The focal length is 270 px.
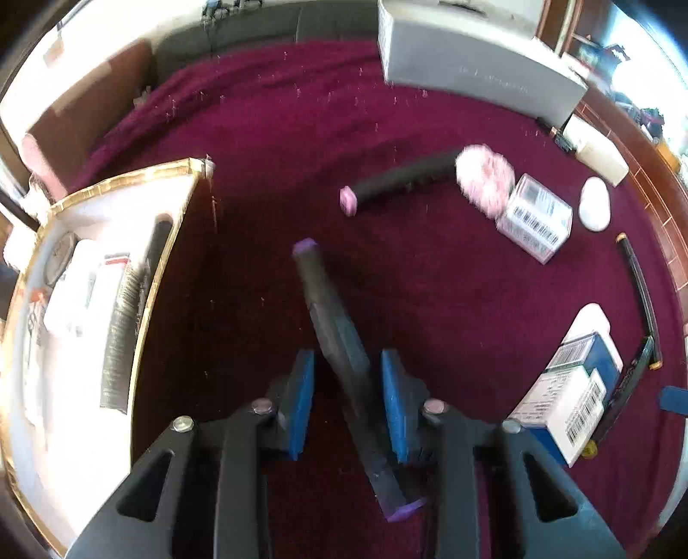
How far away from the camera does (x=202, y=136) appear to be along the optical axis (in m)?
0.211

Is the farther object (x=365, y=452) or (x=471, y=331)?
(x=471, y=331)

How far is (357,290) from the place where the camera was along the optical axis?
0.144 m

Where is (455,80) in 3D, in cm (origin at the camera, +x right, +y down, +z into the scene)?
(14.1, -27.0, 23.3)

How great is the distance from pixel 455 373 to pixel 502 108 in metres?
0.363

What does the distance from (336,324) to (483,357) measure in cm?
8.3

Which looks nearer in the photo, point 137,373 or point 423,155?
point 137,373

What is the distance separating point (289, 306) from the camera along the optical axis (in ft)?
0.459

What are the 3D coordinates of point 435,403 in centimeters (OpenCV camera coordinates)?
(3.1, 3.8, 8.0)

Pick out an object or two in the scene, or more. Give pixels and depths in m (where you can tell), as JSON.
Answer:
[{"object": "gold-rimmed white tray", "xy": [79, 459]}, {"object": "small clear barcoded box", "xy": [538, 215]}, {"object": "long grey box", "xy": [477, 65]}, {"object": "dark red velvet cloth", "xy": [430, 310], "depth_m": 0.139}, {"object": "blue-and-white carton", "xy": [572, 396]}, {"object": "fluffy pink puff", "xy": [486, 181], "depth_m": 0.153}]

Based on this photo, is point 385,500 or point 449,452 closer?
point 449,452

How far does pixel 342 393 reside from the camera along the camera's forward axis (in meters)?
0.110

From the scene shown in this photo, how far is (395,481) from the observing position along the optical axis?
8.1 cm

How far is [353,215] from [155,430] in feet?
0.550

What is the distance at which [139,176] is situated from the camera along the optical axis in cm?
13.9

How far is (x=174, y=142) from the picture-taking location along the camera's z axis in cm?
21.0

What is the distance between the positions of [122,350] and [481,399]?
0.196 m

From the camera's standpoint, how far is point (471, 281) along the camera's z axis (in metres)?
0.146
